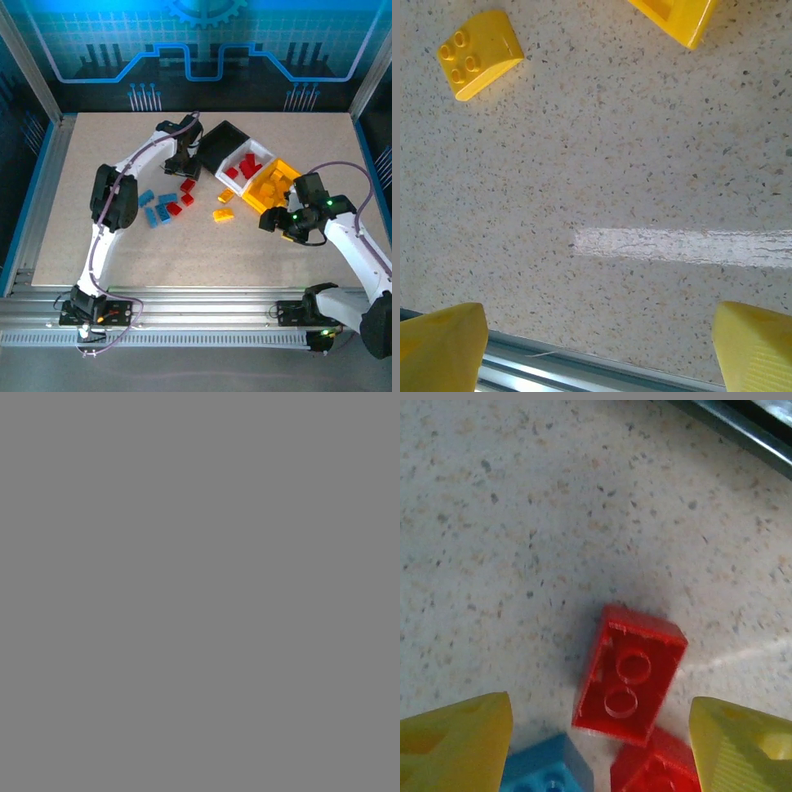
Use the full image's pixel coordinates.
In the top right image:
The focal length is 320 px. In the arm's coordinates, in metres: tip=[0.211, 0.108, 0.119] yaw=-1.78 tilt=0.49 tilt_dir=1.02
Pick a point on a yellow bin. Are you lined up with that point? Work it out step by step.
Yellow bin: pixel (679, 17)
Going straight down, the gripper lands at: (683, 207)
Error right in the image ≈ 0.002 m
Error up in the image ≈ 0.091 m
Image right, in the arm's axes = (cos(yaw), sin(yaw)) = (cos(-1.78), sin(-1.78)) = (-0.208, -0.978)
Image up, in the arm's axes = (-sin(yaw), cos(yaw)) = (0.978, -0.208)
Move = error right × image right + error up × image up = 0.002 × (-0.208, -0.978) + 0.091 × (0.978, -0.208) = (0.089, -0.021) m
New position = tip + move = (0.211, 0.108) + (0.089, -0.021) = (0.300, 0.087) m
Length of the move = √(0.089² + (-0.021)²) = 0.091 m
Lined up (within 0.02 m)? 0.091 ≥ 0.02, so no
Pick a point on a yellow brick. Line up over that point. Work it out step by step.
Yellow brick: pixel (479, 53)
Going straight down, the gripper lands at: (683, 207)
Error right in the image ≈ -0.125 m
Error up in the image ≈ 0.090 m
Image right, in the arm's axes = (cos(yaw), sin(yaw)) = (cos(-1.78), sin(-1.78)) = (-0.208, -0.978)
Image up, in the arm's axes = (-sin(yaw), cos(yaw)) = (0.978, -0.208)
Move = error right × image right + error up × image up = -0.125 × (-0.208, -0.978) + 0.090 × (0.978, -0.208) = (0.114, 0.104) m
New position = tip + move = (0.211, 0.108) + (0.114, 0.104) = (0.325, 0.212) m
Length of the move = √(0.114² + 0.104²) = 0.154 m
Already lined up (within 0.02 m)? 0.154 ≥ 0.02, so no
